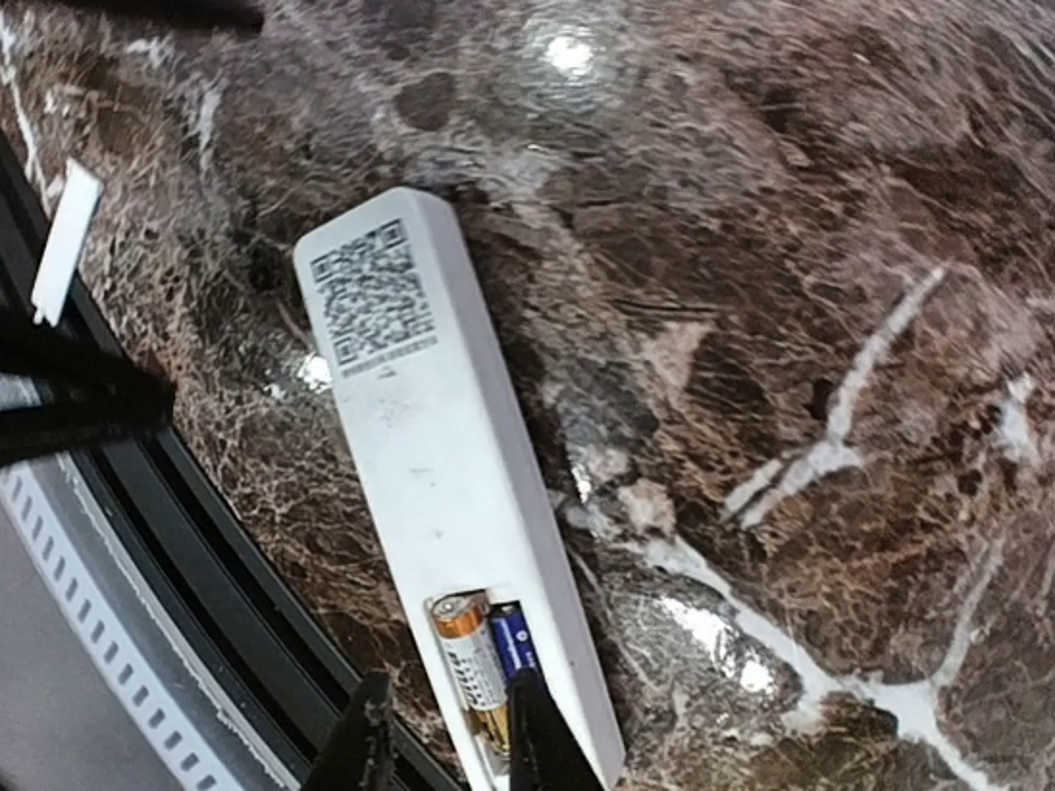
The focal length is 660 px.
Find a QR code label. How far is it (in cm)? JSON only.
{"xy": [378, 312], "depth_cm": 14.0}
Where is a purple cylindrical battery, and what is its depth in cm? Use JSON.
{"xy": [511, 630], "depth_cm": 13.4}
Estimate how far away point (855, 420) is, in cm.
11.8
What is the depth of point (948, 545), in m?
0.109
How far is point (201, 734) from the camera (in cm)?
20.8
